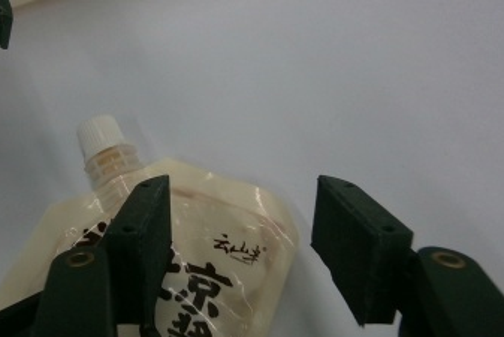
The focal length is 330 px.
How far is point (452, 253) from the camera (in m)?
0.068
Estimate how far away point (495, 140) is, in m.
0.150
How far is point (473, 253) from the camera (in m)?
0.128
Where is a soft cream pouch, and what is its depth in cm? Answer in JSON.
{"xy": [235, 235], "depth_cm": 12.1}
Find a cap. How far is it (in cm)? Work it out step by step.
Pixel: (100, 137)
Endpoints: (80, 144), (119, 125)
Size in pixels = sqrt((119 - 80)^2 + (144 - 125)^2) = 43 px
Real size: about 1.9 cm
Distance from the camera = focal length * real size / size in pixels = 330 * 1.9 / 43 = 14.6 cm
